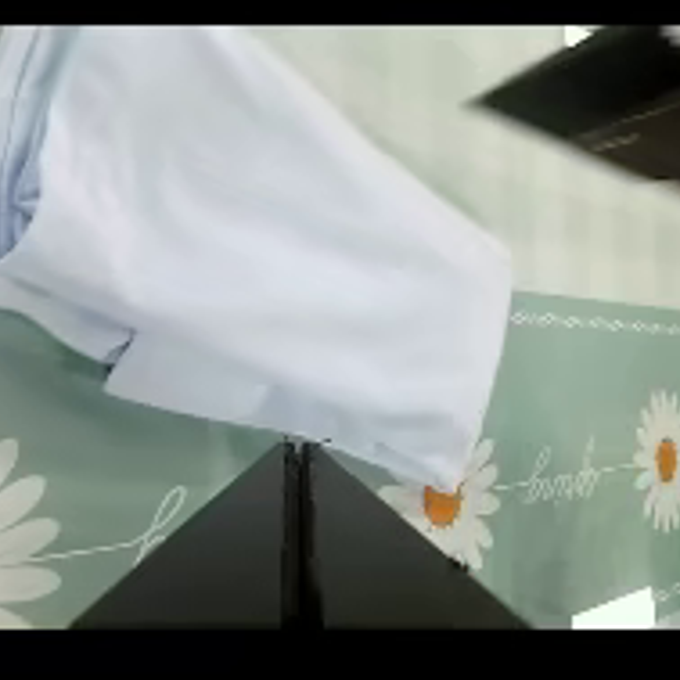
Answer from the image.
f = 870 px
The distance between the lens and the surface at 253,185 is 17.2 inches.
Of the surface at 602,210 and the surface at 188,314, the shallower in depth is the surface at 188,314.
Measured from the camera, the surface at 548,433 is 24.5 inches away.
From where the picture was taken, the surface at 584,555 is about 25.5 inches away.
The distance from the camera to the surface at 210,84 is 16.6 inches.
